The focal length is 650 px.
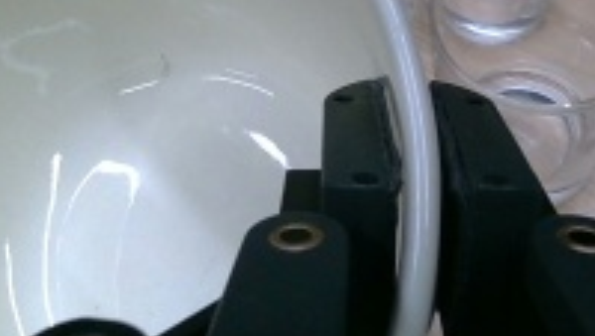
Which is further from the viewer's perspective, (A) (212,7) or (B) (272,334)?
(A) (212,7)

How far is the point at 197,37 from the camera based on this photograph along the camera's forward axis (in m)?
0.177

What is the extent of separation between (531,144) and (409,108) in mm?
135

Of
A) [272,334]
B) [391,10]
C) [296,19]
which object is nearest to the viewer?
[272,334]

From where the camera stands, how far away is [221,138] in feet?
0.594

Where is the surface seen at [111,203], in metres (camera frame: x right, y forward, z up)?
(-0.052, 0.190, -0.010)

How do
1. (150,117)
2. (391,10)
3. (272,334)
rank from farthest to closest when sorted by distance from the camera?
(150,117) > (391,10) > (272,334)

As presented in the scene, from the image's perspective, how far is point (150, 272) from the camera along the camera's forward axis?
0.182 m

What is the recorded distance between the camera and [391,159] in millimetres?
83

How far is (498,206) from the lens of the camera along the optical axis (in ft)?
0.244

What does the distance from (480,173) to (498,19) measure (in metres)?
0.212

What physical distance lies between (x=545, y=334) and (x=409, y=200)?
0.88 inches

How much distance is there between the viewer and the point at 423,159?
81 millimetres

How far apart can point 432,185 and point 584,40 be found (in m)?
0.205

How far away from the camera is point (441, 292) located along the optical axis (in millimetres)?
83

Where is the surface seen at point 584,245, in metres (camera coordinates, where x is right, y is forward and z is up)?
(0.032, 0.070, -0.009)

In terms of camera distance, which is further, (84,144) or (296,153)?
(84,144)

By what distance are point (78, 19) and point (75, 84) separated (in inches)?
0.77

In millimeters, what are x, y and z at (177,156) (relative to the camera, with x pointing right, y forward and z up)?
(-34, 187, 4)

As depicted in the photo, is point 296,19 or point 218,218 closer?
point 296,19

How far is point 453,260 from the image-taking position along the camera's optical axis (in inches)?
3.09

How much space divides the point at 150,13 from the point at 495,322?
13.2 cm

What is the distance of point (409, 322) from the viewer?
7.7 cm
